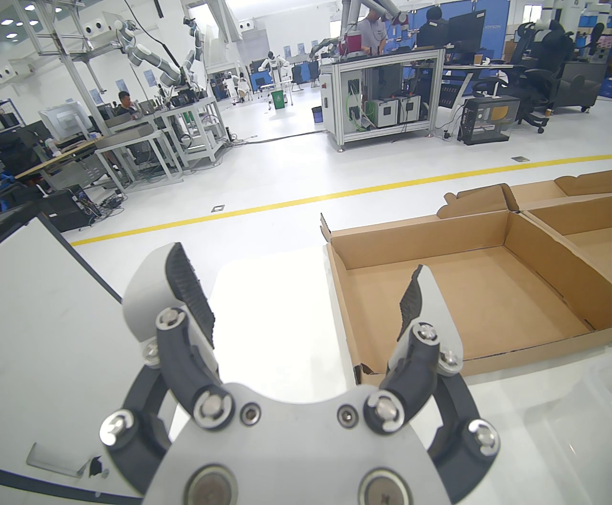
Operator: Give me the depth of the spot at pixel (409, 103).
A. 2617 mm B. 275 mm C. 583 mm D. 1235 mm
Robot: A.
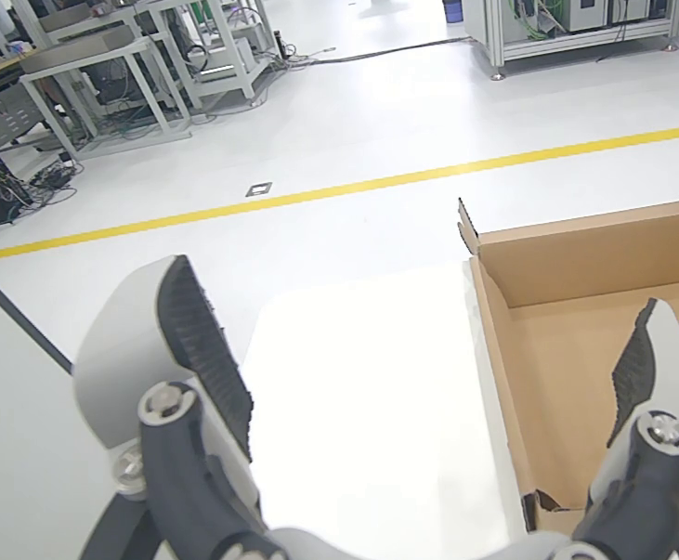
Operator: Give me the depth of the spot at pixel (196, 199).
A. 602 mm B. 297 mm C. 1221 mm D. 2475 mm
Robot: D.
